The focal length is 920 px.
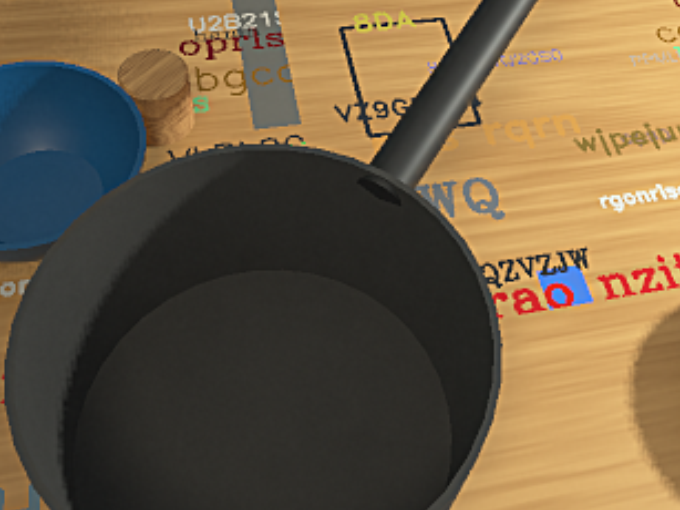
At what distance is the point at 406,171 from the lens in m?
0.370

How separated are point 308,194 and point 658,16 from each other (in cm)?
30.0

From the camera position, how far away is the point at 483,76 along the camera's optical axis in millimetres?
392

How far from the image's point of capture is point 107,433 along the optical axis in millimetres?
404

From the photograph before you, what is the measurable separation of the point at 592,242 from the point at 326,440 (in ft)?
0.564

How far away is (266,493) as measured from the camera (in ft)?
1.289

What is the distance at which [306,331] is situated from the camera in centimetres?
43.2

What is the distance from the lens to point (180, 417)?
40.8 centimetres

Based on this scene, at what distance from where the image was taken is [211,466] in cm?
39.8

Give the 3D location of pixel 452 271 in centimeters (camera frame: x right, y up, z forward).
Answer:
(4.5, -0.7, 36.6)

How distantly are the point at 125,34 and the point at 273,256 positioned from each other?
0.183 meters

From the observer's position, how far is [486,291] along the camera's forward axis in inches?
13.42

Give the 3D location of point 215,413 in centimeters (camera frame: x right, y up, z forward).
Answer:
(-5.3, -6.7, 41.0)

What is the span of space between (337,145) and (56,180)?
144 millimetres

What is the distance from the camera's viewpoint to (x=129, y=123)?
0.454 m

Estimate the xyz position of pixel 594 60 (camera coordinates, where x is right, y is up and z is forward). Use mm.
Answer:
(154, 117, 536)
